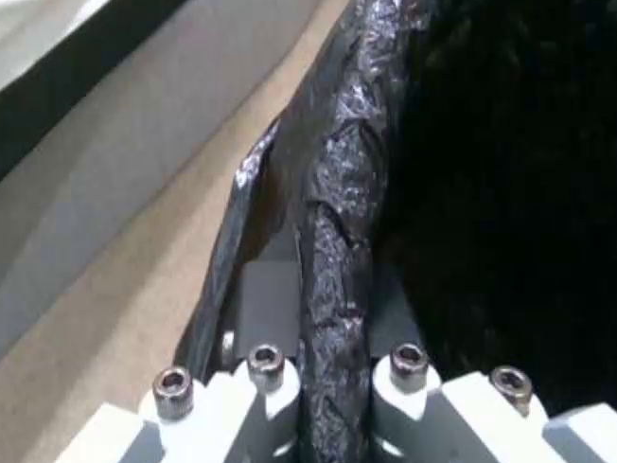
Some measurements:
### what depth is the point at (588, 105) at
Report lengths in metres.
Close to 0.181 m.

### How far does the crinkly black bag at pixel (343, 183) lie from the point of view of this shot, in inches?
4.0 in or so.

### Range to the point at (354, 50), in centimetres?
11.1 cm, roughly.

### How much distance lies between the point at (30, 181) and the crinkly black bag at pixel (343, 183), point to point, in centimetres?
approx 54.1 cm

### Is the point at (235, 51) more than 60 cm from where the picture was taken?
yep

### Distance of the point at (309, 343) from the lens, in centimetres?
Close to 9.3 cm.

